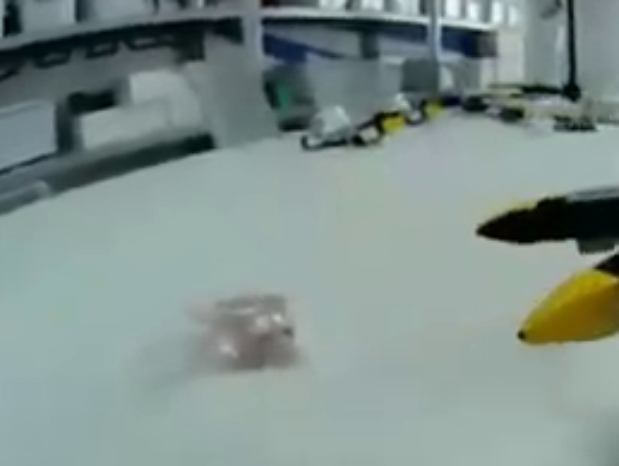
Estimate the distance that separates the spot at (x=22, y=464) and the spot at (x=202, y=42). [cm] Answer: 303.9 cm or so.
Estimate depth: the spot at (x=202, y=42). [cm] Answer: 294.6 cm from the camera.
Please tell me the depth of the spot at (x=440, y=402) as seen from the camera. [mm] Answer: Depth: 276 mm.
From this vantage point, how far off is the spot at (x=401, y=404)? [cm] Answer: Approximately 27.9 cm.
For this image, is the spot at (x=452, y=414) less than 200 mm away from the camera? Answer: no
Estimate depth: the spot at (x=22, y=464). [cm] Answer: Looks like 25.3 cm.
